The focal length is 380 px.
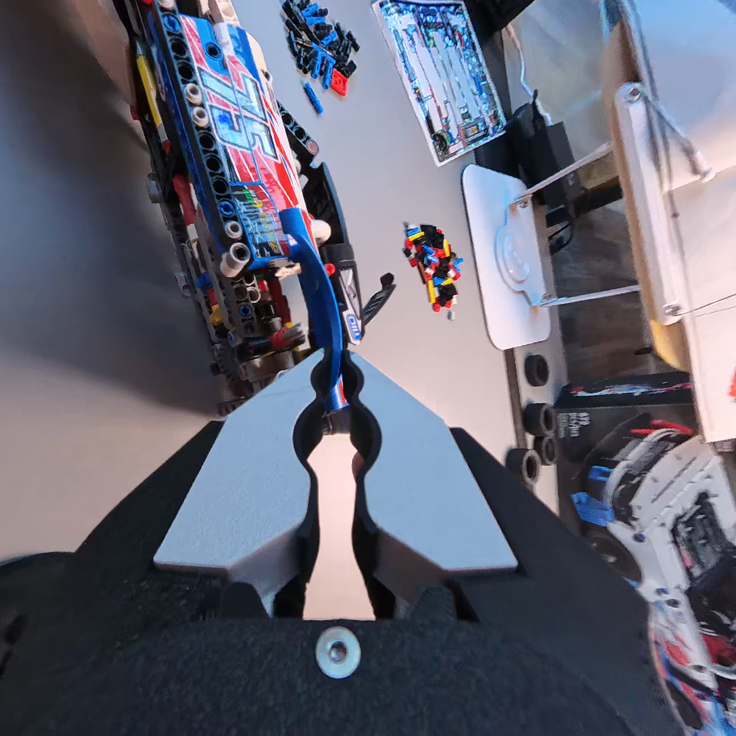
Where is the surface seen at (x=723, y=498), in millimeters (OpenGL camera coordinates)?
(370, -140, -418)

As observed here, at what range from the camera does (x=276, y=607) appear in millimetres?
246

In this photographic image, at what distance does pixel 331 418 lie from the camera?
164 millimetres

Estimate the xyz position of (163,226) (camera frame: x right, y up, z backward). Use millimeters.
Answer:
(-130, 89, -235)

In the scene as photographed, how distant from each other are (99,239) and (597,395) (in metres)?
0.581

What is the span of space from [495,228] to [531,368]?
0.606 feet

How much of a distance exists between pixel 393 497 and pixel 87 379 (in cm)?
20.2

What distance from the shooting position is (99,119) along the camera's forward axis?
0.219m

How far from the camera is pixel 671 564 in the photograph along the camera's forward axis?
440 mm

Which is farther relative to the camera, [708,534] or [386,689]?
[708,534]

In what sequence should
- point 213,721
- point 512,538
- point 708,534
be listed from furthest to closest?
point 708,534, point 512,538, point 213,721

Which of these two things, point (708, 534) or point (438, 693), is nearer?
point (438, 693)

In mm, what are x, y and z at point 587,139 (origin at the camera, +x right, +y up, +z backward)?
(1510, 1577, -2857)

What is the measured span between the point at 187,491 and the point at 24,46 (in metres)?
0.278

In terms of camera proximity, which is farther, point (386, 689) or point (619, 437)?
point (619, 437)

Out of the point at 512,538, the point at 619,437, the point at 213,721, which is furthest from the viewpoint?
the point at 619,437

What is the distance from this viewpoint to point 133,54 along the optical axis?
0.592ft

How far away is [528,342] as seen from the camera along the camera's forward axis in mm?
528

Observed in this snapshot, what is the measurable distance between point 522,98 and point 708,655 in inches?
29.13

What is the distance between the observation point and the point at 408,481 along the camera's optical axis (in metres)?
0.079

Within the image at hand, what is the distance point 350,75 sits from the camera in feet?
1.200

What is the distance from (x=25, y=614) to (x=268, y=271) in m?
0.189

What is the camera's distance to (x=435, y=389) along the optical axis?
394mm
